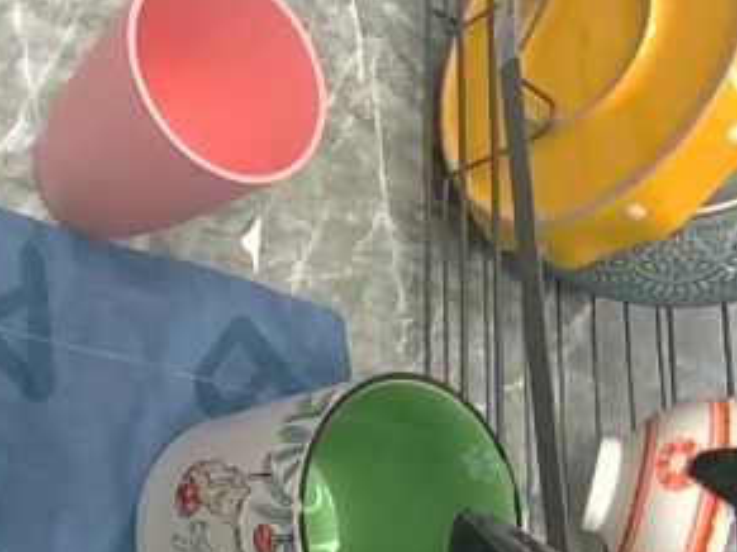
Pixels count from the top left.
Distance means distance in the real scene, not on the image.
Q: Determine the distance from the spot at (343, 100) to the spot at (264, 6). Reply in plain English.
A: Around 16.6 centimeters, point to point.
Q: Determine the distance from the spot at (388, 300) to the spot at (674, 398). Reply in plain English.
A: Around 24.5 centimeters, point to point.
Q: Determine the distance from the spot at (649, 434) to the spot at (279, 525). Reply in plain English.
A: Around 25.0 centimeters, point to point.
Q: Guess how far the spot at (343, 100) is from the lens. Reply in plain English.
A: The depth is 52.4 centimeters.
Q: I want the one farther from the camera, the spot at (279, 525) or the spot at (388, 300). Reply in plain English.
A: Probably the spot at (388, 300).
